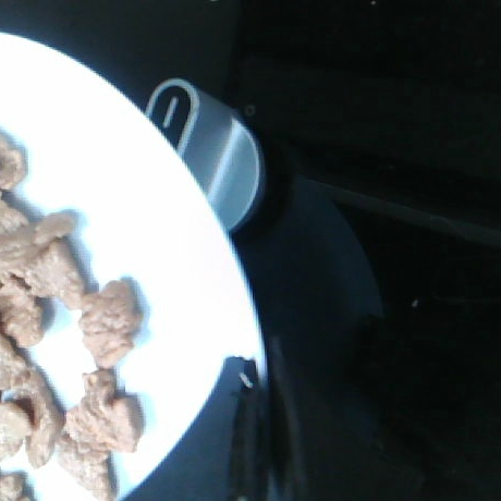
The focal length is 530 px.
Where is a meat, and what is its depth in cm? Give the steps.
Location: (109, 321)
Edges: (95, 294), (126, 351)
Span in pixels = sqrt((126 - 95)^2 + (351 - 294)^2) = 65 px
True span: about 1.7 cm
Distance from the camera = focal length * true span / span in pixels = 530 * 1.7 / 65 = 13.9 cm
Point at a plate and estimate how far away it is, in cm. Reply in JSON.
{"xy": [101, 163], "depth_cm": 13.6}
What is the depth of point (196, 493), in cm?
6.3
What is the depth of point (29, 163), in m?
0.151
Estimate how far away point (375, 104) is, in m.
0.162
